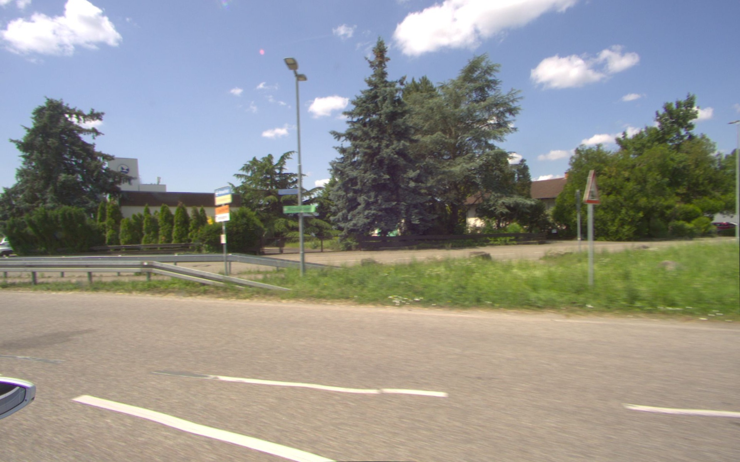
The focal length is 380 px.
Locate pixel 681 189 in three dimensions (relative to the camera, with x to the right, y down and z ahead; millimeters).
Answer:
(33959, -5134, 41281)

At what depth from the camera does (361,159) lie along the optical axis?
25.7m

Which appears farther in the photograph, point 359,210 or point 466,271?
point 359,210

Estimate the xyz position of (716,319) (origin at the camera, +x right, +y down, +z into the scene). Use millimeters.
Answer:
(6142, 1396, 6724)

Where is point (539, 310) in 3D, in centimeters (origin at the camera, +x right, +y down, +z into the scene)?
(337, 139, 757)

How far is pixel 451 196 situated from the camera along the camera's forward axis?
31.0m

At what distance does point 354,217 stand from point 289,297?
1749cm

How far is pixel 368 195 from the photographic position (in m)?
25.9

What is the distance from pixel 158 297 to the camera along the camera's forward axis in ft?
30.8

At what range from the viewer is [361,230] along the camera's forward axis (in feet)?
83.7

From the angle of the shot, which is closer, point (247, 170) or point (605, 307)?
point (605, 307)

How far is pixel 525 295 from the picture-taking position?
7956 millimetres

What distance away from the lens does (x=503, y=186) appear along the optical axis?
114 ft

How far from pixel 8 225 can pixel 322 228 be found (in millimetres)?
28764

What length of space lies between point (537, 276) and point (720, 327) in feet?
11.1

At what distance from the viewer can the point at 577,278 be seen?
826cm

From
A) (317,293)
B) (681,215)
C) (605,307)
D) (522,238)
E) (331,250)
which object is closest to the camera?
(605,307)

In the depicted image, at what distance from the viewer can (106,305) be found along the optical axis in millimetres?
8442

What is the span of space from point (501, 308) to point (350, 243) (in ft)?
63.1

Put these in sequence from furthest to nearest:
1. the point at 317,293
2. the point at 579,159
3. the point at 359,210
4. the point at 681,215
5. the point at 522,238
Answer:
the point at 681,215, the point at 579,159, the point at 522,238, the point at 359,210, the point at 317,293

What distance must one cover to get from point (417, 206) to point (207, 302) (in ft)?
65.6

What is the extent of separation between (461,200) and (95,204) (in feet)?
91.7

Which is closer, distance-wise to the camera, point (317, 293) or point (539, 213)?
point (317, 293)
